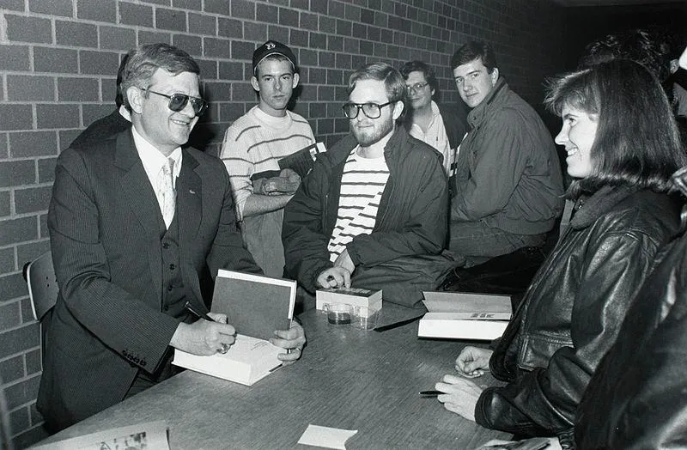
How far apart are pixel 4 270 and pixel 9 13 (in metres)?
1.10

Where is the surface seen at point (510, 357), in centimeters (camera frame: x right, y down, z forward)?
(49, 39, 187)

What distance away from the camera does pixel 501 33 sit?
8102 mm

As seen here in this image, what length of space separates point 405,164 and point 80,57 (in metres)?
1.61

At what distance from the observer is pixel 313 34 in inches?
188

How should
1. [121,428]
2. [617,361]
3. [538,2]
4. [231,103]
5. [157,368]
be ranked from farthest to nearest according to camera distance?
[538,2] → [231,103] → [157,368] → [121,428] → [617,361]

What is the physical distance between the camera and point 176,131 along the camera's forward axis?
2.26 meters

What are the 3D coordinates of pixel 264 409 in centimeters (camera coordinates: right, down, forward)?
(-21, 48, 167)

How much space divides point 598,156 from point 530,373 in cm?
59

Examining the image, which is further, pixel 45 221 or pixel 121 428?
pixel 45 221

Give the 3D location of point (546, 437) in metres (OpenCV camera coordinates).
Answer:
(0.49, 0.51, 1.54)

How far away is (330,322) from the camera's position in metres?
2.33

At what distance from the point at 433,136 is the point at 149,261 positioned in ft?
10.3

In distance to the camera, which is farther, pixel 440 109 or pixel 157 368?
pixel 440 109

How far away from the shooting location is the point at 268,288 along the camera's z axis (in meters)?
1.96

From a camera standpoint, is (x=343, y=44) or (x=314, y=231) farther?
(x=343, y=44)

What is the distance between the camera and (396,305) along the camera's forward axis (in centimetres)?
257

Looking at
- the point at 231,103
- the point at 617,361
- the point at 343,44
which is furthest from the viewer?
the point at 343,44

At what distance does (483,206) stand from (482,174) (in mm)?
182

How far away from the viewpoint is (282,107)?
4.04 metres

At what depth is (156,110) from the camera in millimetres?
2225

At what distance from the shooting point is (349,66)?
525 cm

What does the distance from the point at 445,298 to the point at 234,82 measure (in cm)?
234
